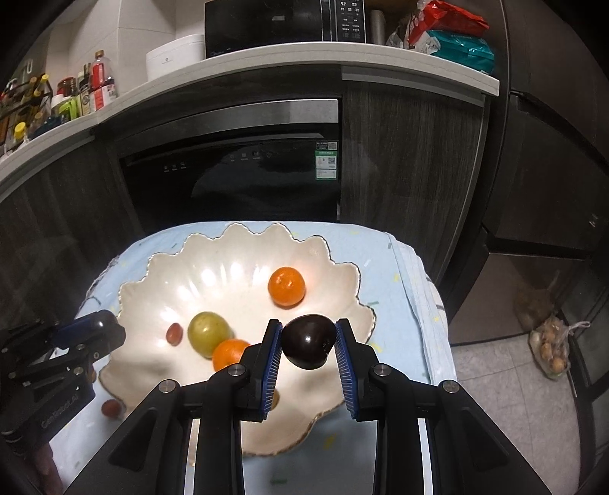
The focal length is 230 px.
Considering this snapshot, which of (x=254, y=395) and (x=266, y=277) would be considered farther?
(x=266, y=277)

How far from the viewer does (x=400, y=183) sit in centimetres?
46.1

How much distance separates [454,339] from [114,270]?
0.937 metres

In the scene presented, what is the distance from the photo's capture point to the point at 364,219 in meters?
0.530

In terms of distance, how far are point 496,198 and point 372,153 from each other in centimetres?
29.3

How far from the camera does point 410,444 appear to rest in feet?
0.144

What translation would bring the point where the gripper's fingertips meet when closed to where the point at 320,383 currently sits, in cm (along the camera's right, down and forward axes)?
(1.0, 6.6, 5.5)

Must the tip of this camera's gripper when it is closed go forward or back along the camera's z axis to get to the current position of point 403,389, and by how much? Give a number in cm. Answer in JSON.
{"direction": "back", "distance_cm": 6.4}

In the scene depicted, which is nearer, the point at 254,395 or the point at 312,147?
the point at 254,395

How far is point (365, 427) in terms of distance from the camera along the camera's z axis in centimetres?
16.9

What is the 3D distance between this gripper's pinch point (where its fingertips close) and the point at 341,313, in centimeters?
10.3

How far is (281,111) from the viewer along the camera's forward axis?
381 millimetres

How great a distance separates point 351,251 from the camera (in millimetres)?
350

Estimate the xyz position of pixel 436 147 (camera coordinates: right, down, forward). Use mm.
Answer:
(267, -240, 393)

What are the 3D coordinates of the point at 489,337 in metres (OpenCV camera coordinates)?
(0.662, 0.269, 0.642)

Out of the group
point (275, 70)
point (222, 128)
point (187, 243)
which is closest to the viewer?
point (187, 243)

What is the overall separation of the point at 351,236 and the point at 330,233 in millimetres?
35

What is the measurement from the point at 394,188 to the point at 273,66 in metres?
0.355

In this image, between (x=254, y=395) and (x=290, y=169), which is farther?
(x=290, y=169)

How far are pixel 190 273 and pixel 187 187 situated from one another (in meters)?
0.324

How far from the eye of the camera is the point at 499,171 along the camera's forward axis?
0.341 meters

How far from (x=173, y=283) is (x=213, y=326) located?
114 mm

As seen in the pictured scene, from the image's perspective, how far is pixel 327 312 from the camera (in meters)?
0.245

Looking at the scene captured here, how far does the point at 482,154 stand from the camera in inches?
14.81

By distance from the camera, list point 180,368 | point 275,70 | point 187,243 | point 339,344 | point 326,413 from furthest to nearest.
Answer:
point 275,70
point 187,243
point 180,368
point 326,413
point 339,344

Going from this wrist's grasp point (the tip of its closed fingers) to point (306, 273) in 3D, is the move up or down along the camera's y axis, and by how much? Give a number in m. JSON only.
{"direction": "up", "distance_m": 0.025}

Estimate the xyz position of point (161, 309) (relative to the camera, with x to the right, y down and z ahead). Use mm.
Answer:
(-186, 58, 256)
